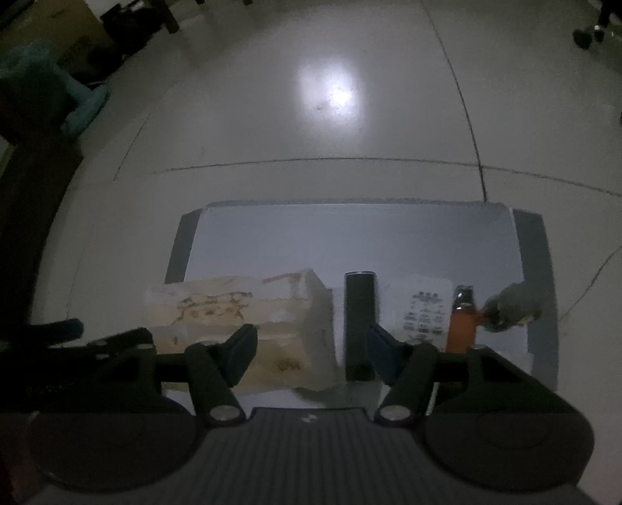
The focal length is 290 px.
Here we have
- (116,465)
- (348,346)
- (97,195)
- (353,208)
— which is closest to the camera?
(116,465)

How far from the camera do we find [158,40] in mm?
746

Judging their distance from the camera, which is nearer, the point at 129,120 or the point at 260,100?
the point at 260,100

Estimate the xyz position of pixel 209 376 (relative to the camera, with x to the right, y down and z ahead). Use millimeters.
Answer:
(-29, 32, 73)

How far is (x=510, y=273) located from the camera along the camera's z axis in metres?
0.226

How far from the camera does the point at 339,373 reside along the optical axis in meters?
0.228

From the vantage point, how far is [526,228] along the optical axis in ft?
0.782

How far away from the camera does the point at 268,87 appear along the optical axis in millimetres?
410

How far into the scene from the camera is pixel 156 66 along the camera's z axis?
60.7 cm

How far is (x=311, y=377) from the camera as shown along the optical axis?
0.186 meters

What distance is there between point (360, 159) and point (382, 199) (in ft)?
0.208

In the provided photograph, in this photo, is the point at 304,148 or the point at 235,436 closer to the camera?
the point at 235,436

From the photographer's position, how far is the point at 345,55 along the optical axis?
1.335 feet

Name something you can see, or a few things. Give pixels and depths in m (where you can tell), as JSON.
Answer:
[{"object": "brown cardboard box", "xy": [74, 43]}, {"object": "cartoon bear", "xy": [511, 307], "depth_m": 0.171}, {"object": "black bar", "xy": [360, 311], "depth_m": 0.227}, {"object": "dark cap", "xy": [463, 297], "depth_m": 0.219}, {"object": "flat grey board", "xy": [350, 237], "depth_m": 0.275}, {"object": "pale tiled floor", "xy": [272, 117], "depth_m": 0.378}]

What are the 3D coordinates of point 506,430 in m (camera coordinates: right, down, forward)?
(0.040, 0.035, 0.043)

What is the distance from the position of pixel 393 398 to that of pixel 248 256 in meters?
0.248

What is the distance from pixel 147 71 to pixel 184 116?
44.3 centimetres

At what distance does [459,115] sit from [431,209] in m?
0.166
